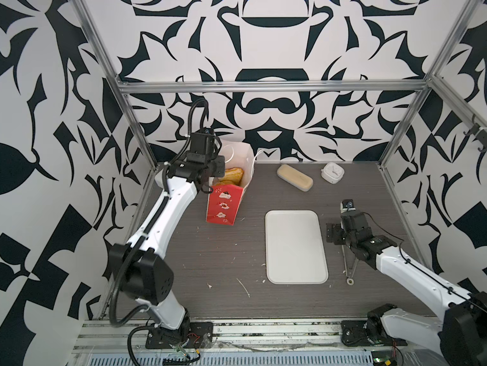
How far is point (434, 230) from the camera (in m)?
0.922
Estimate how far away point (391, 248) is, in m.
0.586
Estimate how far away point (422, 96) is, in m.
0.969
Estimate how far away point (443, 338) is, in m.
0.441
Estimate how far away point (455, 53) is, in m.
0.832
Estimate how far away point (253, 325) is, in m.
0.783
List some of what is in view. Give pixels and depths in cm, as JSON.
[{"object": "small white lidded container", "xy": [333, 172], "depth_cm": 114.8}, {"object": "white slotted cable duct", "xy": [289, 358], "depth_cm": 71.5}, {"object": "small electronics board", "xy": [384, 362], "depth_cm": 71.0}, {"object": "beige oblong sponge block", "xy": [291, 176], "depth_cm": 114.0}]
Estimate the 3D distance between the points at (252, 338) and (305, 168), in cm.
74.8
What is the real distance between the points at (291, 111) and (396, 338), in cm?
86.6
